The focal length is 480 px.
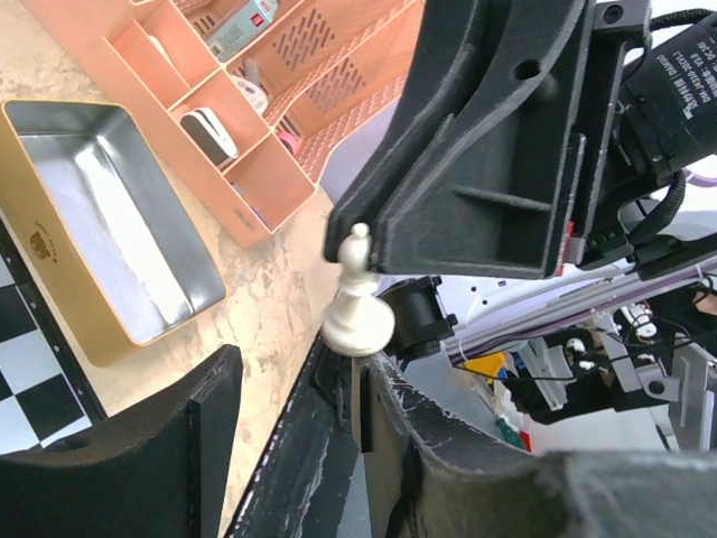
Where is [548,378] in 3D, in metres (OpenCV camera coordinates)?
(0.550, 0.318, 1.430)

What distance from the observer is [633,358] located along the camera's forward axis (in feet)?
2.80

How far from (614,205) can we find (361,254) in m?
0.21

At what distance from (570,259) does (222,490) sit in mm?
136

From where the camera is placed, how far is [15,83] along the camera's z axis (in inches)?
14.59

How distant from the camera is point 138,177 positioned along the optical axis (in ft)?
1.36

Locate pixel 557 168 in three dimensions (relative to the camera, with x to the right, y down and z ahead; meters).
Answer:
(0.065, -0.033, 0.163)

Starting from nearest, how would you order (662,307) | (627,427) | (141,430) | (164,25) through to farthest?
(141,430) < (164,25) < (662,307) < (627,427)

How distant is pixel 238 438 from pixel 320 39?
554mm

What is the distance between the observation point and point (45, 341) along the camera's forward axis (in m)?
0.29

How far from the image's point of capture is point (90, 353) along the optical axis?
0.33 m

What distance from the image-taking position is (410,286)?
1.807ft

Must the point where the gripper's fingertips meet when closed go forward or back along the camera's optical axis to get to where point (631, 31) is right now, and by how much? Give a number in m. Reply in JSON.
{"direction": "forward", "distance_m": 0.019}

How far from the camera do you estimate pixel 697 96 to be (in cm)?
21.0

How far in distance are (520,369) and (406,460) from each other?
1.48 meters

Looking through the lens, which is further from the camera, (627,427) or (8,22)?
(627,427)

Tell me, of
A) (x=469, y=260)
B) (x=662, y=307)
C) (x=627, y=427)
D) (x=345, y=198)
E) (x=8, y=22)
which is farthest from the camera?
(x=627, y=427)

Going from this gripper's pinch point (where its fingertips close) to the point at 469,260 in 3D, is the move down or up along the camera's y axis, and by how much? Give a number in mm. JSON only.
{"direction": "up", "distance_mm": 29}

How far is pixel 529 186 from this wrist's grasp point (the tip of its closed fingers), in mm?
94

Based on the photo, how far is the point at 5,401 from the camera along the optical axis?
0.26 meters

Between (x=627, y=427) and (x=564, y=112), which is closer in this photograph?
(x=564, y=112)

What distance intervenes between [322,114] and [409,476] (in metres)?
0.74

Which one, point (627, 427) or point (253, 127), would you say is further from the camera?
point (627, 427)

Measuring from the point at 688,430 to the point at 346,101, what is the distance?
68.1cm

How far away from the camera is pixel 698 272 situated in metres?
0.71

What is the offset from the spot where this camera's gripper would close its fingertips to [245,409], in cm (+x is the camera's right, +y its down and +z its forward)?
(-8.7, 10.4, 29.2)

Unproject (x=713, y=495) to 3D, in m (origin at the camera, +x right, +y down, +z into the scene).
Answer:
(0.023, 0.015, 0.033)
